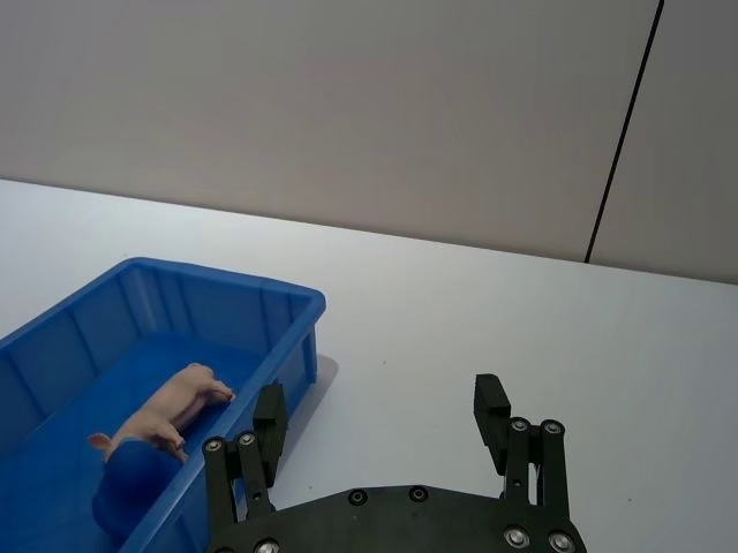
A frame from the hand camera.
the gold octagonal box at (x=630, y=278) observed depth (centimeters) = No gold octagonal box visible.
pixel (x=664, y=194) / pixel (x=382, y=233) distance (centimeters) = 30.0
